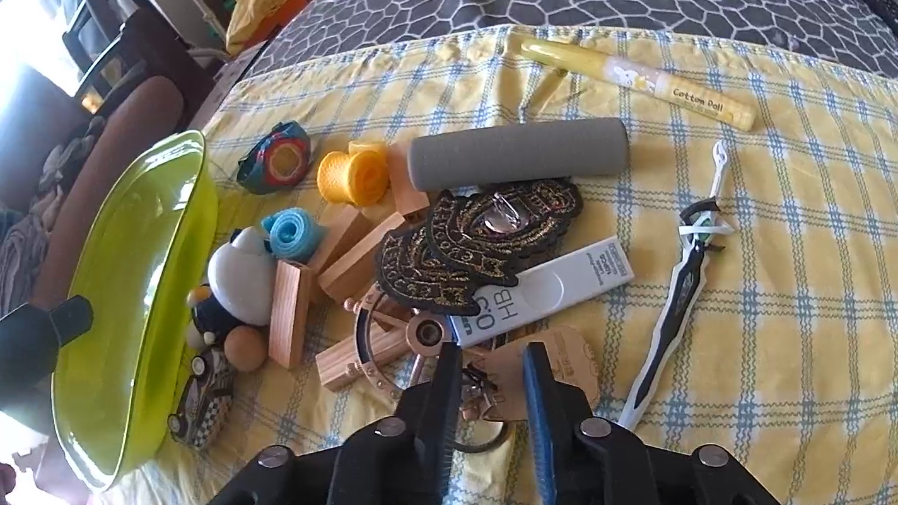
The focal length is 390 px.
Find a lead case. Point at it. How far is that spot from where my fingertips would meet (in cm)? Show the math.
Where the fingertips would meet: at (495, 360), depth ≈ 12.9 cm
Lead case: at (546, 290), depth ≈ 14.9 cm
Ahead = object depth − fingertip depth = 14.9 − 12.9 = 2.0 cm
Right of the fingertips ≈ 2.0 cm
Down from the fingertips ≈ -2.2 cm
Distance = √(ahead² + right² + down²) = √(2.0² + 2.0² + (-2.2)²) = 3.6 cm
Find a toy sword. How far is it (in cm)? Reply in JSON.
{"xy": [681, 289], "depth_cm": 14.4}
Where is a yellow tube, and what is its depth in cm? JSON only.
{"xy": [640, 81], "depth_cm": 19.0}
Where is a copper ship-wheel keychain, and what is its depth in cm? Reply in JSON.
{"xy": [401, 345], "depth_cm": 15.3}
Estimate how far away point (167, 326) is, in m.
0.165
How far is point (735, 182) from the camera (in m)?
0.161
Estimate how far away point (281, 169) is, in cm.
22.1
